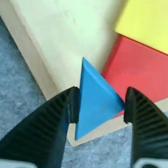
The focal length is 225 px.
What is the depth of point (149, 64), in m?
0.136
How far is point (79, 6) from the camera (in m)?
0.133
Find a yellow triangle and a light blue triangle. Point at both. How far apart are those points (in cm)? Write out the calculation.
Yellow triangle: pixel (164, 7), depth ~ 12.7 cm
Light blue triangle: pixel (94, 104), depth ~ 11.2 cm
Offset in the image plane ~ 6.5 cm
Depth offset = 12.7 - 11.2 = 1.5 cm
Total distance = sqrt(offset in the image plane**2 + depth offset**2) = sqrt(6.5**2 + 1.5**2) = 6.7 cm
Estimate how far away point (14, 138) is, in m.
0.083
